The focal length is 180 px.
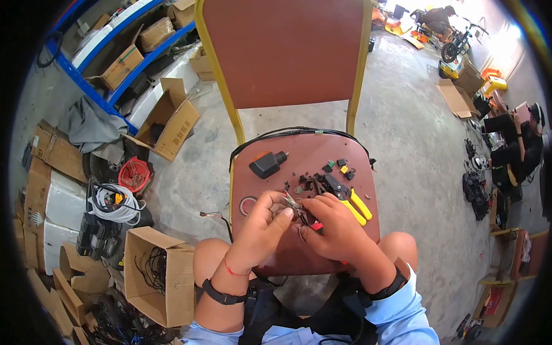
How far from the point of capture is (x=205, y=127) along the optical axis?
1112 millimetres

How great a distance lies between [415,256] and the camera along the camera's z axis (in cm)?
28.9

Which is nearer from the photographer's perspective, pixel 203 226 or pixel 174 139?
pixel 203 226

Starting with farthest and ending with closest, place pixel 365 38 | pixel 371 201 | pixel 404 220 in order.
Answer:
pixel 404 220 > pixel 371 201 > pixel 365 38

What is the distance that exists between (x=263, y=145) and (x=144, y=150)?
1066 mm

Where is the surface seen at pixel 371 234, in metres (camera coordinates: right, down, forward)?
(0.239, 0.154, 0.382)

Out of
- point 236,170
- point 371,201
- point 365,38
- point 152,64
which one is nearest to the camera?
point 365,38

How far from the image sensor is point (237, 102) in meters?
0.541

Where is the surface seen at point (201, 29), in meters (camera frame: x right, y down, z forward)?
(-0.168, -0.318, 0.279)

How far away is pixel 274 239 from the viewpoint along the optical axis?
235 millimetres

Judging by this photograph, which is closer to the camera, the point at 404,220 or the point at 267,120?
the point at 404,220

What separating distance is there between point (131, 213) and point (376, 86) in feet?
5.746

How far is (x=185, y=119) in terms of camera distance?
103.0 cm

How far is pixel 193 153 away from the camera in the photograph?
40.96 inches

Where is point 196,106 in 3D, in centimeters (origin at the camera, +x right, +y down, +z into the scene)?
(-58.7, -48.7, 117.3)

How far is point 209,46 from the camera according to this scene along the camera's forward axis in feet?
1.029

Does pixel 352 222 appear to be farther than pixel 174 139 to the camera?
No

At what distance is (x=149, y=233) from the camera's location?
65.7 centimetres

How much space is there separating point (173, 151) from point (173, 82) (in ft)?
1.488

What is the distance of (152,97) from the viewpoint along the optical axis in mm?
994

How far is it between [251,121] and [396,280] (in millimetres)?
1062

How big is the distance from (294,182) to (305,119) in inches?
26.75

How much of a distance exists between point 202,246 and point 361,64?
60.2 cm
